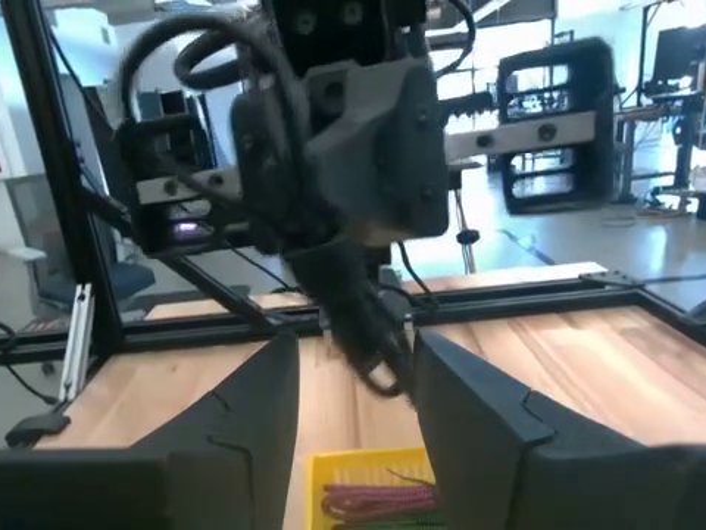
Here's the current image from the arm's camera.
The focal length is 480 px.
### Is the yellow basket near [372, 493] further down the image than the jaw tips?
Yes.

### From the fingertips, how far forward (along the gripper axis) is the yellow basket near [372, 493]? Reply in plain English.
The axial distance from the jaws to the yellow basket near [372, 493] is 0.139m.

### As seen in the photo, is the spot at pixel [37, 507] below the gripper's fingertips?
Yes.

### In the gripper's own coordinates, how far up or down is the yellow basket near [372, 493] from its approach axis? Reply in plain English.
In gripper coordinates, the vertical correction needed to align with the yellow basket near [372, 493] is 0.187m down.

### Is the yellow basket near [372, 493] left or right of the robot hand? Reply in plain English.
Relative to the gripper, the yellow basket near [372, 493] is on the right.

